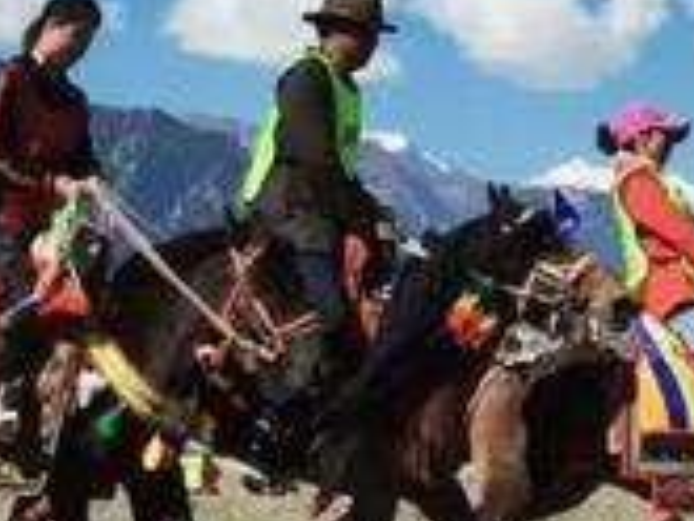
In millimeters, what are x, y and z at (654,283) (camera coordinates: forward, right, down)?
(10385, 1132, 85)

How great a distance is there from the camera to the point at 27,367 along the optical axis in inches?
398

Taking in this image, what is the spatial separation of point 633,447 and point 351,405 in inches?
43.7

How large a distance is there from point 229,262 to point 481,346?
942 mm

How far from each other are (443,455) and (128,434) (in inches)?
45.5

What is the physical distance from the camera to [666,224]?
1039 cm

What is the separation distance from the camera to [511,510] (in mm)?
10316

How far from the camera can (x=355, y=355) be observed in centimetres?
995

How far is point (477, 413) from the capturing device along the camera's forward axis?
1023 centimetres

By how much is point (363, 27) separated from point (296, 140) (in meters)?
0.57

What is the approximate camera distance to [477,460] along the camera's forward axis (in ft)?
33.8

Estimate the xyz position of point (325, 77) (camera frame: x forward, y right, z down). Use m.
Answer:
(10.11, -0.07, -0.65)

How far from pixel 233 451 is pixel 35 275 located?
941 mm

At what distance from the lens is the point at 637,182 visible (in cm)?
1045

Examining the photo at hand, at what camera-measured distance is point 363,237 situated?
1011cm

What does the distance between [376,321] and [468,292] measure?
35 centimetres

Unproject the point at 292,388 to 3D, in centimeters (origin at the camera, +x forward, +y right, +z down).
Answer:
(984, -19, 45)

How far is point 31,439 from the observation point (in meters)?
10.1
